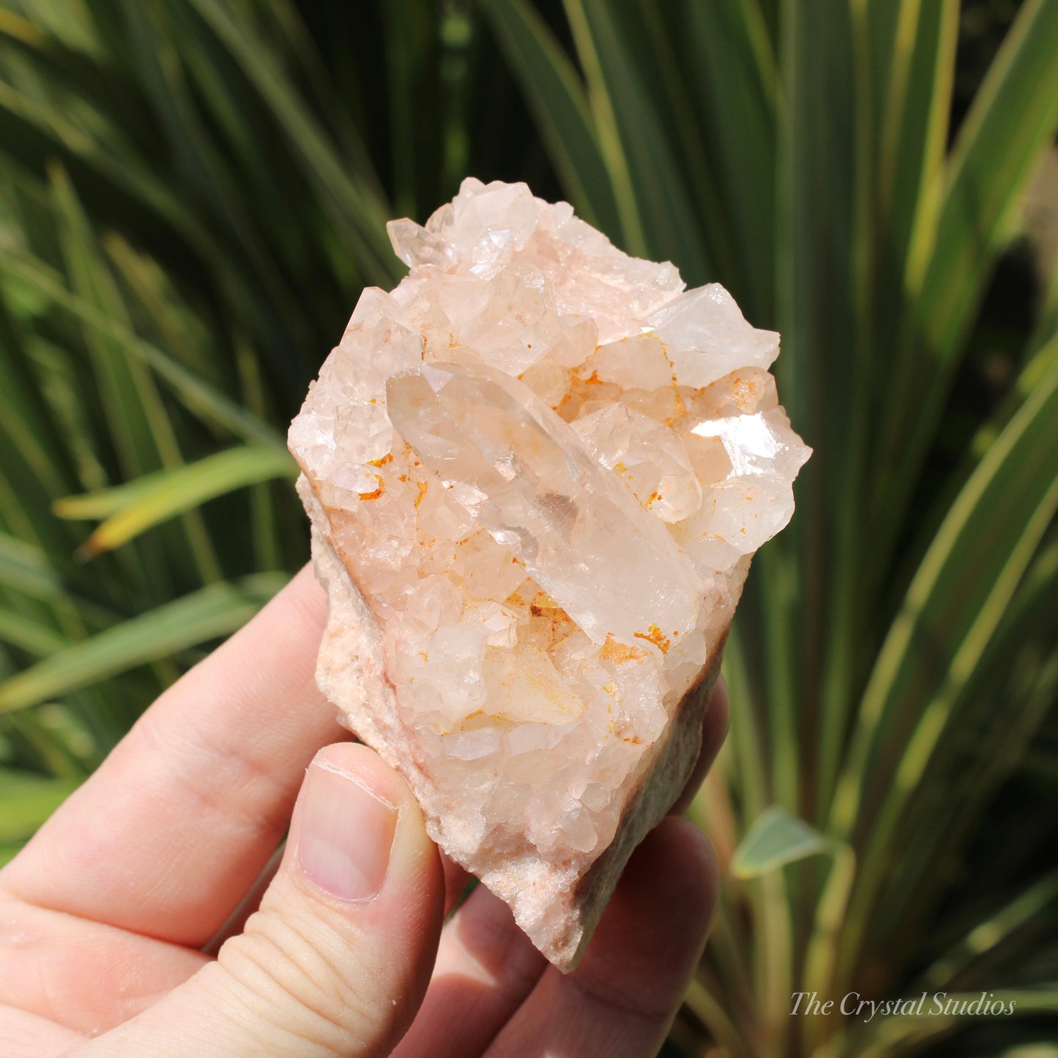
Q1. The spot at pixel x=529, y=699 — depth?
A1. 7.4in

Q2. Could you work out the distance between the pink quartz crystal at x=539, y=534 and the spot at pixel x=529, y=699?
A2. 0.8in

Q3. Along the viewing direction, how far away is the pink quartz crystal?
A3. 7.3in

Q4. Is it the spot at pixel x=217, y=803 or the spot at pixel x=480, y=734 that's farther from the camera?
A4. The spot at pixel x=217, y=803

Q5. does the camera sit more than 18in from the spot at pixel x=484, y=455
A5. No

